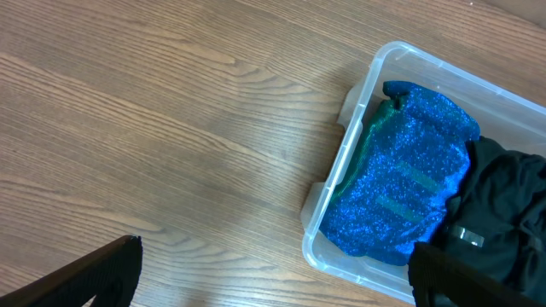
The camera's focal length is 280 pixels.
Query: How far is the black cloth at [512, 205] from where the fingertips are?
A: 14.3 in
B: 52.2 in
C: 7.5 in
D: 27.3 in
Result: A
Query: The blue cloth at [409, 178]: nearer than 20 in to the end effector's fingertips?
A: No
B: Yes
Result: B
